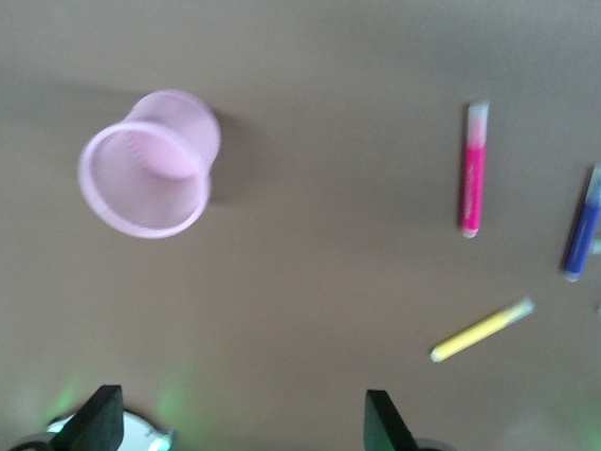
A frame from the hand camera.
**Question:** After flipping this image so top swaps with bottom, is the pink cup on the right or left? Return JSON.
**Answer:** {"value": "left"}

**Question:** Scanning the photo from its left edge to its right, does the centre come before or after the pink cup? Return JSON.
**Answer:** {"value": "after"}

